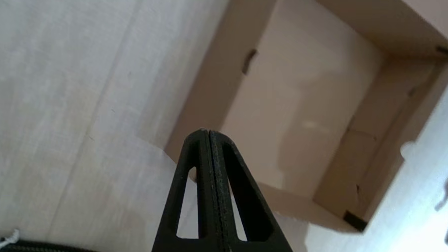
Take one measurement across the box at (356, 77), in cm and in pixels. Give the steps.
Real span ≈ 35.6 cm
Edge pixels: (222, 18), (431, 111)
Apparent span = √((431 − 222)² + (111 − 18)²) = 229 px
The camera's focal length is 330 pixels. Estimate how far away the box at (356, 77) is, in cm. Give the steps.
Depth = focal length × real span ÷ apparent span = 330 × 35.6 ÷ 229 = 51.3 cm
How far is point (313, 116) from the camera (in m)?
0.585
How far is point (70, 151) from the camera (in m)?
0.466
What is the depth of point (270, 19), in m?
0.352
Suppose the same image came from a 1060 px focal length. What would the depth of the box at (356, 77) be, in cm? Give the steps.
Depth = focal length × real span ÷ apparent span = 1060 × 35.6 ÷ 229 = 164.8 cm
